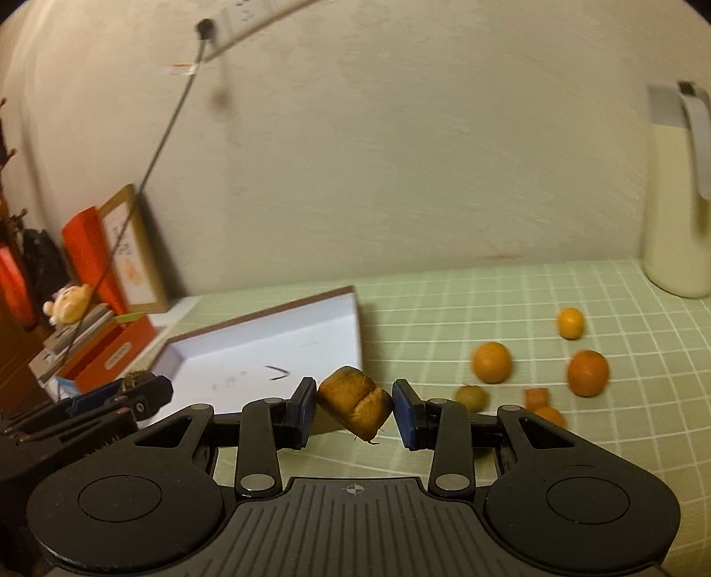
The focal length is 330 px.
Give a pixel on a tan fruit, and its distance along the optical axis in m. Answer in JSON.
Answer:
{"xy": [355, 401], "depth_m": 0.124}

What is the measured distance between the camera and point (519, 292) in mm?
402

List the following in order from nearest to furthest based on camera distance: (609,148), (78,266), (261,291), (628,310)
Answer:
(628,310), (609,148), (261,291), (78,266)

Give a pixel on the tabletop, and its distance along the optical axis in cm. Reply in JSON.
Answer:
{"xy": [444, 310], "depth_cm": 42.1}

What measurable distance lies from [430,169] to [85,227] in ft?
3.17

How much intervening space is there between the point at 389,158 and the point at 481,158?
0.458 feet

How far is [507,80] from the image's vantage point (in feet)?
1.11

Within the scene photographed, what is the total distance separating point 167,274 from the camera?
0.81 m

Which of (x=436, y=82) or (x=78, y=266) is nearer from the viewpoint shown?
(x=436, y=82)

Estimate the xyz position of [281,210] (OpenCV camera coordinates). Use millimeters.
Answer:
(-136, -177, 585)

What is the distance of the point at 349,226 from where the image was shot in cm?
55.7

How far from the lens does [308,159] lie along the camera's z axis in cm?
51.4

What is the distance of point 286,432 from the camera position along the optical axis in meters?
0.09

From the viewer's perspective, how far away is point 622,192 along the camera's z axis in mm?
349

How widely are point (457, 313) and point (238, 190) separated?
1.525 feet

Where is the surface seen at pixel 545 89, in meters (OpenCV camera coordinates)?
(0.260, -0.295, 0.324)

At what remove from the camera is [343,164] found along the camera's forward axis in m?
0.50

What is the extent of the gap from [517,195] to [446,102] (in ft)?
0.56

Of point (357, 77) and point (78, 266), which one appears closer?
point (357, 77)
